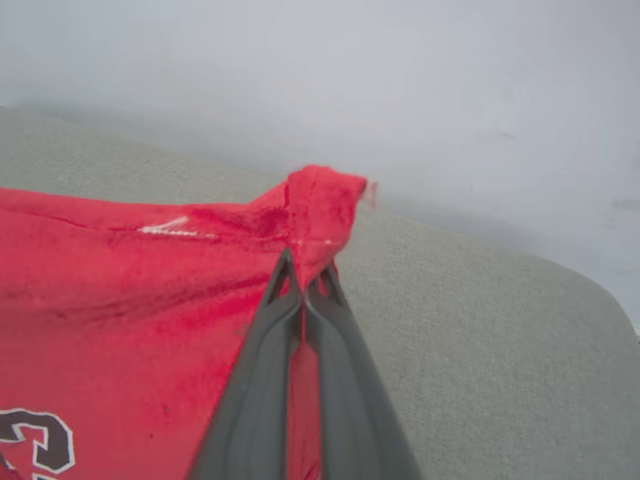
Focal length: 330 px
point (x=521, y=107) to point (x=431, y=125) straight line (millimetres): 105
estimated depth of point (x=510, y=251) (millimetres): 426
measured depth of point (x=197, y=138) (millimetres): 587
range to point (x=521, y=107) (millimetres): 403
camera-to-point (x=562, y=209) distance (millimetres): 500
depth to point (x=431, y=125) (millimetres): 451
